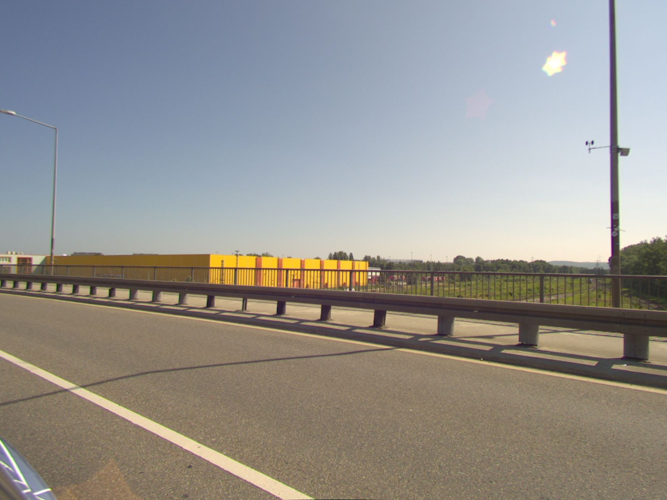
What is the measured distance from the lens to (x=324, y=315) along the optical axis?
1019 cm

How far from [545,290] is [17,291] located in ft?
69.3

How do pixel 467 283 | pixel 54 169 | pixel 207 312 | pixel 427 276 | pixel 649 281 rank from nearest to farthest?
pixel 649 281
pixel 467 283
pixel 427 276
pixel 207 312
pixel 54 169

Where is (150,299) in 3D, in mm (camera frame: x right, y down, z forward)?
(-6452, 1698, 14730)

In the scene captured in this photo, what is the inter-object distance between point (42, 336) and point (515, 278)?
9.63m

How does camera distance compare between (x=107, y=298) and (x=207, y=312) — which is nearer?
(x=207, y=312)

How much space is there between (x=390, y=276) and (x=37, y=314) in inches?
379

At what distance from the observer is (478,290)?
9.36m

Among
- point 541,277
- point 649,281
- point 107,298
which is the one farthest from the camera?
point 107,298

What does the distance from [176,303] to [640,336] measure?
39.8 ft

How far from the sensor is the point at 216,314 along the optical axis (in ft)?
34.0

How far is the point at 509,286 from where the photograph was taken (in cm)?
896

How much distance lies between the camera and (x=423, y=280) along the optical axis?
10.4 meters

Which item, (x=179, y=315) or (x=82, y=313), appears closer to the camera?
(x=179, y=315)

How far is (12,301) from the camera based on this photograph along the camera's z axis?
50.0ft

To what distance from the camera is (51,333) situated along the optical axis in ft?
27.7

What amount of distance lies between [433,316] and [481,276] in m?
3.05

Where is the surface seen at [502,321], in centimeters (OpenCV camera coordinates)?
(250, 103, 609)

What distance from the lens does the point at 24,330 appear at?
8820mm

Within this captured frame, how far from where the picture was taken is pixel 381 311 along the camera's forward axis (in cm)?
749

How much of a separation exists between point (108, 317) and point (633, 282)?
11.7 meters

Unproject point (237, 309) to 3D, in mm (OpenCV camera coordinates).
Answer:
(-2671, 1609, 11627)

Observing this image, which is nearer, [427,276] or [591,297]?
[591,297]
